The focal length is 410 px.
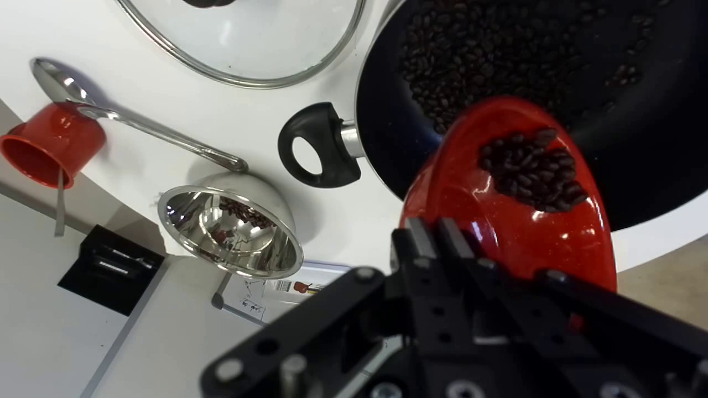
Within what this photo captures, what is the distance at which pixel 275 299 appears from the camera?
661 millimetres

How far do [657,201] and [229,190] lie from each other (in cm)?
40.5

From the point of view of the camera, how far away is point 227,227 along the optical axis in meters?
0.59

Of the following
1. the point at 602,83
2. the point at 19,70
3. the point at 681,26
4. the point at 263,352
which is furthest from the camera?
the point at 19,70

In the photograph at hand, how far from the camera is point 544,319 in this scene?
3.78 inches

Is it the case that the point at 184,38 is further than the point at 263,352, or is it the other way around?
the point at 184,38

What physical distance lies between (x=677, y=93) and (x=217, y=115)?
44.3cm

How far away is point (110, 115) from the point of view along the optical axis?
505mm

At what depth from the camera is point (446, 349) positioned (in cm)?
8.6

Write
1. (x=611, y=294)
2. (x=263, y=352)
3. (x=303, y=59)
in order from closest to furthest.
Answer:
(x=263, y=352) < (x=611, y=294) < (x=303, y=59)

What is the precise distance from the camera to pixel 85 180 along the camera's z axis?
113.0cm

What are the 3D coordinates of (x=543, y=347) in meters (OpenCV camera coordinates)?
(0.041, 0.032, 0.087)

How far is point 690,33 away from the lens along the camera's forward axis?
0.29 m

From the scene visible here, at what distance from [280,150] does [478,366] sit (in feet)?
0.92

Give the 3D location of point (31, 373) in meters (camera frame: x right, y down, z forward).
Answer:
(-0.800, 0.434, 1.009)

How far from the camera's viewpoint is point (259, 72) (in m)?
0.42

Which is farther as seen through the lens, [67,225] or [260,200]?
[67,225]

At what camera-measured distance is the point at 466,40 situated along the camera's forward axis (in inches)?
13.43

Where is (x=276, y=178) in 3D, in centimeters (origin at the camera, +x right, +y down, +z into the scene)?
(-10.4, -2.7, 54.5)

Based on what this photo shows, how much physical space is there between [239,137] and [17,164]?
289 mm

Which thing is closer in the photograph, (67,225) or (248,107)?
(248,107)

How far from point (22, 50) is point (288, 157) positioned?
0.39 m

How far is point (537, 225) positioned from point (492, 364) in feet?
0.52
